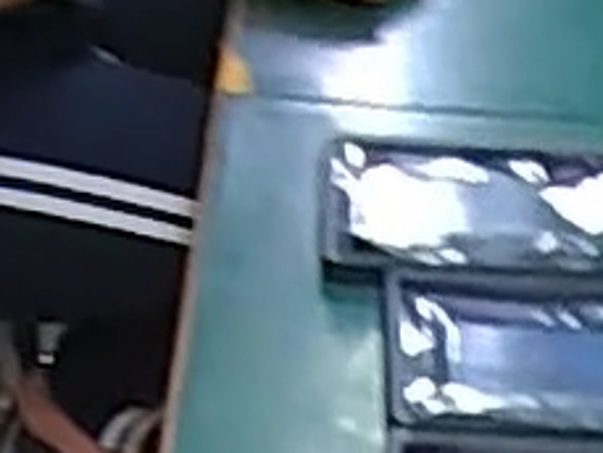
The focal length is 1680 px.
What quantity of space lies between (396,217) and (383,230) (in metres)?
0.011

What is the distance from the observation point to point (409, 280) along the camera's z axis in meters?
0.701

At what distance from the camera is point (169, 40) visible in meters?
1.110

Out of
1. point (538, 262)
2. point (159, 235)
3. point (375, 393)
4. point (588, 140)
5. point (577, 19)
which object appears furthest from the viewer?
point (159, 235)

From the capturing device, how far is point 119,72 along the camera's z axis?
1.134 m

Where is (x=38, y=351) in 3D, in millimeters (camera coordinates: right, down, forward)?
(-213, 101, 1347)

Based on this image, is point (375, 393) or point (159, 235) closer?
point (375, 393)

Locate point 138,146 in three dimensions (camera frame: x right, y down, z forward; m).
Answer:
(-0.105, -0.052, 1.083)

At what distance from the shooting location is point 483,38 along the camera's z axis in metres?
0.853

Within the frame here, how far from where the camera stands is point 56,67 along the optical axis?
1.124 metres

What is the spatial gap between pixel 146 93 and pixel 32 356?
0.322m

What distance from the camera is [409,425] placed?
24.93 inches

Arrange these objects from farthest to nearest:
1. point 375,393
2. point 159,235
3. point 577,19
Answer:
1. point 159,235
2. point 577,19
3. point 375,393

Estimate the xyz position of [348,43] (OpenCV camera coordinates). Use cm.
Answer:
(2.4, -9.2, 85.8)

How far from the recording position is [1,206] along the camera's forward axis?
43.28 inches

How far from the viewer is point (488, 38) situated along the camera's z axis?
858 millimetres

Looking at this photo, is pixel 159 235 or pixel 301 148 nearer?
pixel 301 148

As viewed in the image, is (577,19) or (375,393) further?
(577,19)

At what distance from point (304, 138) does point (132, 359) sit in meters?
0.561

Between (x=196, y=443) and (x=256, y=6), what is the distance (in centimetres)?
30.5

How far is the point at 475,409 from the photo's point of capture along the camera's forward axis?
2.115ft

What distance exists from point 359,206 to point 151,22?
1.329 ft

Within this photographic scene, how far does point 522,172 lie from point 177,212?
0.369 metres
